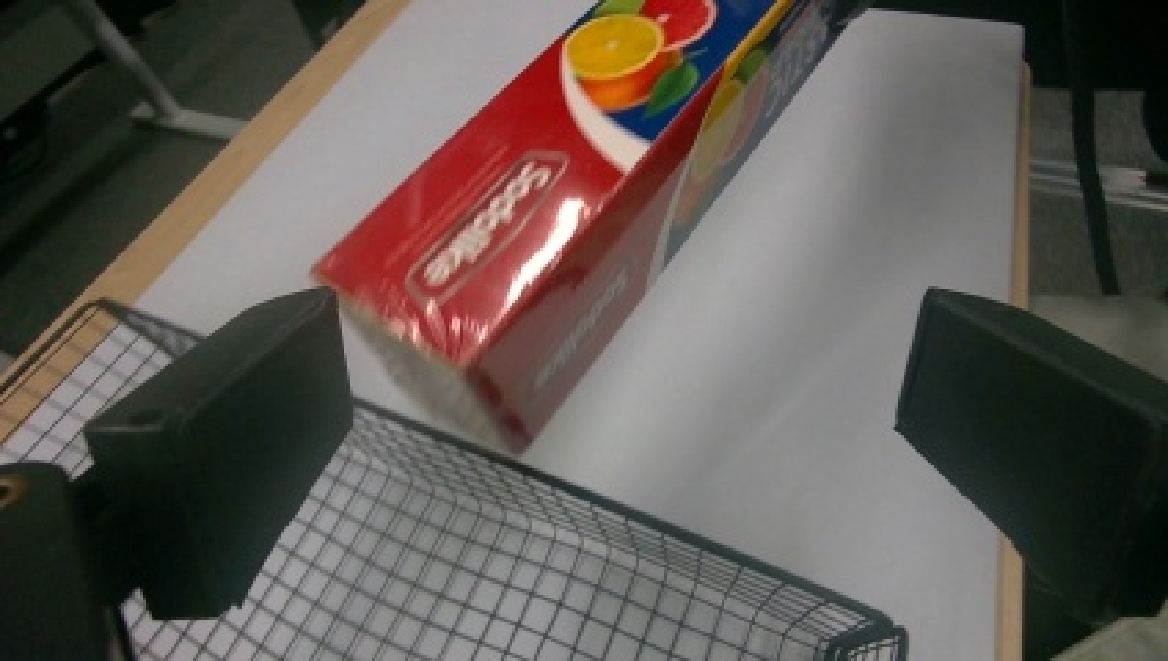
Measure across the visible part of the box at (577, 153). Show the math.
Actual size ≈ 6.8 cm
Endpoints: (510, 86), (676, 251)
Apparent size = sqrt((676 - 510)^2 + (251 - 86)^2) = 234 px
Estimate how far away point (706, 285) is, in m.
0.34
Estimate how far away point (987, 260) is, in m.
0.33
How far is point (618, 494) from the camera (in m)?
0.28
